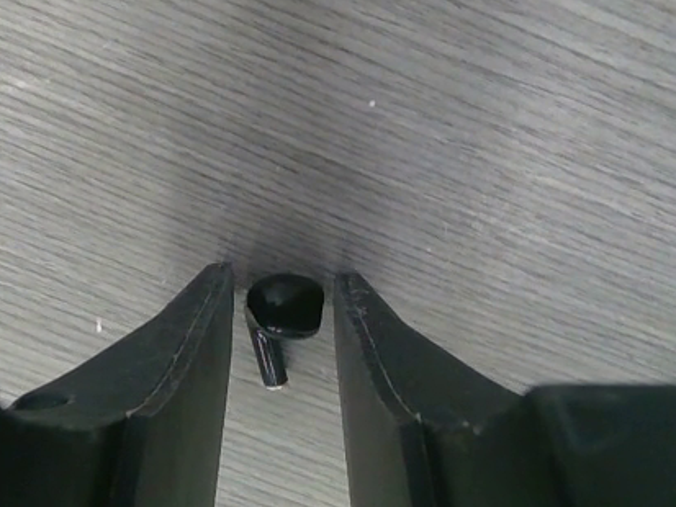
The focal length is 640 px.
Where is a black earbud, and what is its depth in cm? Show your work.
Location: (283, 303)
Endpoints: (249, 331), (316, 331)
Span in pixels = 316 − 249 = 67 px
Real span ≈ 1.6 cm
Depth = focal length × real span / span in pixels = 640 × 1.6 / 67 = 15.3 cm
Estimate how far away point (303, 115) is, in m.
0.14
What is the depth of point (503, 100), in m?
0.14
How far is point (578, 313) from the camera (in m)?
0.15
